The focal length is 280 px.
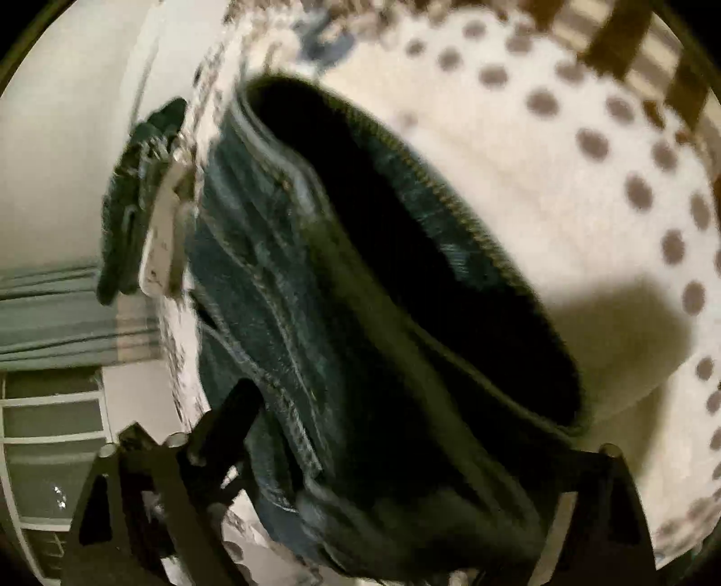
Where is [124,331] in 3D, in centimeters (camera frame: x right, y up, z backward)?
(-155.6, -19.4, -134.5)

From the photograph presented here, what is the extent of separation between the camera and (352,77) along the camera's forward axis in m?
0.099

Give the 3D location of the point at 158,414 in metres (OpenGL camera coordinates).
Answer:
(-1.209, -0.677, -1.253)

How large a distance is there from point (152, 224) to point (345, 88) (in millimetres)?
513

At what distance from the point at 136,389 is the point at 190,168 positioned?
1585 mm

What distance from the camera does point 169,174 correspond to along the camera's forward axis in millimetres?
385

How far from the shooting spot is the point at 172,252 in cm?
48.3

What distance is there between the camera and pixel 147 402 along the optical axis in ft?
4.106

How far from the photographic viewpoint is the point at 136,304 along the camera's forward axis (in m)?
1.509

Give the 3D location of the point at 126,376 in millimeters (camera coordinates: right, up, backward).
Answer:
(-1460, -462, -1242)

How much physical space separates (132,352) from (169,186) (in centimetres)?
148.7

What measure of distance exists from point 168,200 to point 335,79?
1.557 feet

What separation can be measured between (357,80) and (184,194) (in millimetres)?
479

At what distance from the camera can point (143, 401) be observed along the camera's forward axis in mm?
1239

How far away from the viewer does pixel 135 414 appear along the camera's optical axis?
3.798ft

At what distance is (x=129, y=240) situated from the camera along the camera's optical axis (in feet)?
1.317

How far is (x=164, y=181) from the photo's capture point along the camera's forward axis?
387 millimetres
